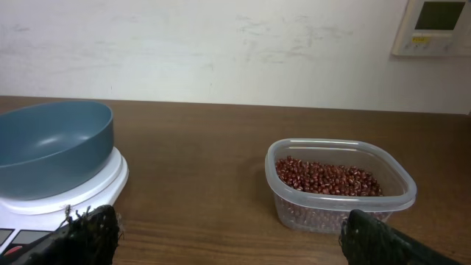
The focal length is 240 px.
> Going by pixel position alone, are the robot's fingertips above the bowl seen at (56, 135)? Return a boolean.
False.
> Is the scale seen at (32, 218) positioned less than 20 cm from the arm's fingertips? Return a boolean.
False
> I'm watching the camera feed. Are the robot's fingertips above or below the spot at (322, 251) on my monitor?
Above.
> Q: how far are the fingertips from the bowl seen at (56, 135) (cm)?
38.3 cm.
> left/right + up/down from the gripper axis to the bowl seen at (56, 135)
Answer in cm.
Left: 27.3 cm; down: 8.4 cm.
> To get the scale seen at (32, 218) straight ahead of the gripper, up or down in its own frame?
Down.
